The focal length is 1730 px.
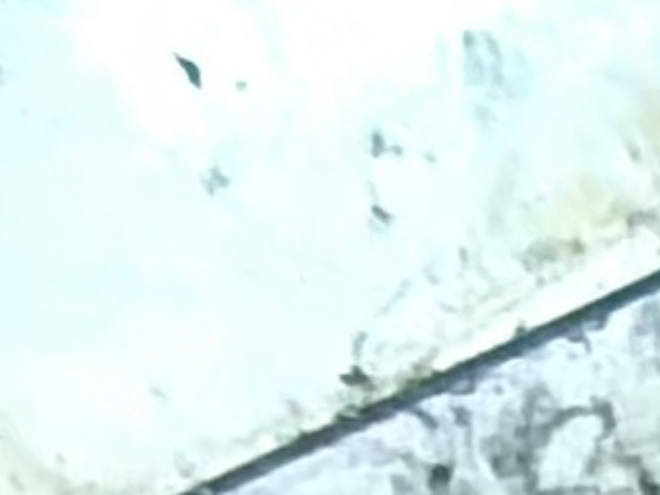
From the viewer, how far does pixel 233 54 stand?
1.246ft

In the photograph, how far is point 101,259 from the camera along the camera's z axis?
38.9cm

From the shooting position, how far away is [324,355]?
1.240ft

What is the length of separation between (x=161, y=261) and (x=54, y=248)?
0.96 inches

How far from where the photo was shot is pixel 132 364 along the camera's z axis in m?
0.390

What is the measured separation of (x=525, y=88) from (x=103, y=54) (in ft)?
0.304

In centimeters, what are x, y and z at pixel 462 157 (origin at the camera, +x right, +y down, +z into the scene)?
(2.8, -1.9, 36.9)

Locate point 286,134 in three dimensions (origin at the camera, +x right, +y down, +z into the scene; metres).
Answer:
(-0.009, -0.024, 0.378)

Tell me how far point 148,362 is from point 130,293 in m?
0.016

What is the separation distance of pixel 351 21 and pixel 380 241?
4.8 cm

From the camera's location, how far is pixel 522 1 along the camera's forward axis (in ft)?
1.195

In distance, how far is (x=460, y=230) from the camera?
370 mm

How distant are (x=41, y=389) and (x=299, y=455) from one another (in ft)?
0.196

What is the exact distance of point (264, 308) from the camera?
0.381 metres

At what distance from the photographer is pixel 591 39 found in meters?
0.361

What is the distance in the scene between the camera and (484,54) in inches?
14.43

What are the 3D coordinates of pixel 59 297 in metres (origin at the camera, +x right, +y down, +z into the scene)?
(-0.058, 0.011, 0.393)
